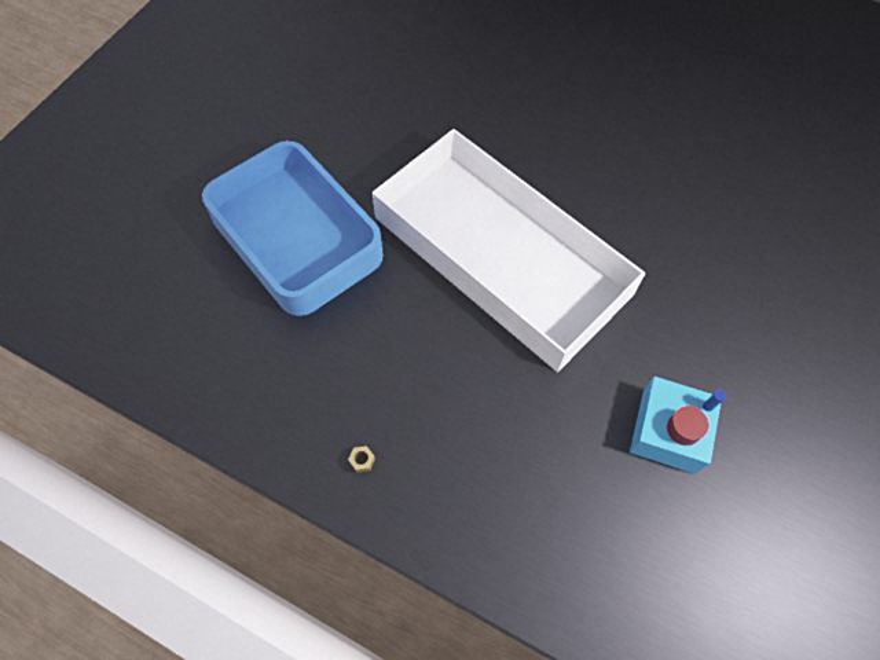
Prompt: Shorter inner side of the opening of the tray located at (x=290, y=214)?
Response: approx. 5.5 inches

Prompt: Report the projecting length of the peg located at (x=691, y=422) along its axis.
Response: approx. 1.0 inches

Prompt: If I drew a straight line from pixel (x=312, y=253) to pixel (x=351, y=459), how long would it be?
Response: approx. 11.4 inches

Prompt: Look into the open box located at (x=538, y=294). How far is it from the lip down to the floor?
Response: approx. 2.1 inches

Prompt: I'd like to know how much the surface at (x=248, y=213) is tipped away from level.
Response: approx. 0°

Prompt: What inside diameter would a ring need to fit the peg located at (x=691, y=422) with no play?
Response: approx. 1.5 inches

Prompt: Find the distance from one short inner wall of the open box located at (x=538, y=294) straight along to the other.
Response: approx. 12.8 inches

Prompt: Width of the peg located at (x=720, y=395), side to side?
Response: approx. 0.5 inches

